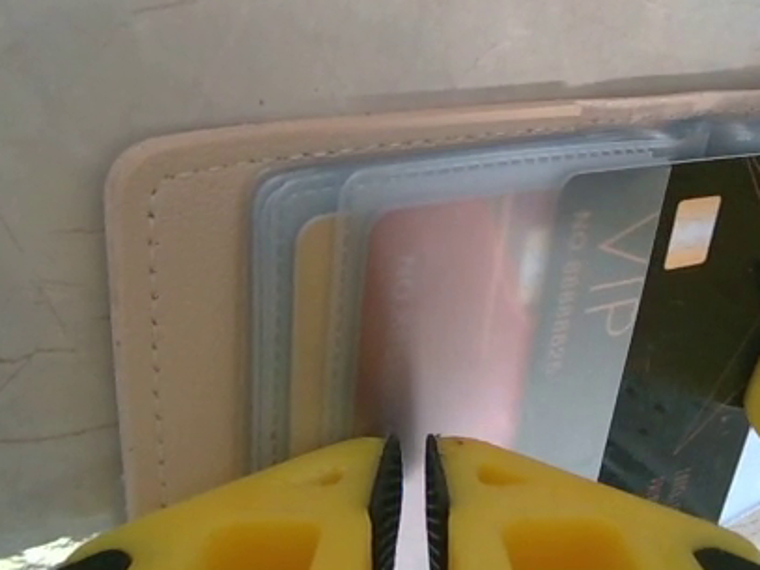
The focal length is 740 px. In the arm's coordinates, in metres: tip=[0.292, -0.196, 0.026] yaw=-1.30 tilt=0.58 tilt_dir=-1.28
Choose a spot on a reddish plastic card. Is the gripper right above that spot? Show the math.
Reddish plastic card: at (452, 305)
Spot straight below the gripper: (390, 452)
Gap right in the image ≈ 0.010 m
Gap up in the image ≈ 0.020 m
Image right, in the arm's axes = (cos(yaw), sin(yaw)) = (cos(-1.30), sin(-1.30)) = (0.267, -0.964)
Image up, in the arm's axes = (-sin(yaw), cos(yaw)) = (0.964, 0.267)
Move = gap right × image right + gap up × image up = 0.010 × (0.267, -0.964) + 0.020 × (0.964, 0.267) = (0.022, -0.004) m
Goal = tip + move = (0.292, -0.196) + (0.022, -0.004) = (0.314, -0.200) m
Length of the move = √(0.022² + (-0.004)²) = 0.022 m
Lined up (within 0.02 m)? 0.022 ≥ 0.02, so no
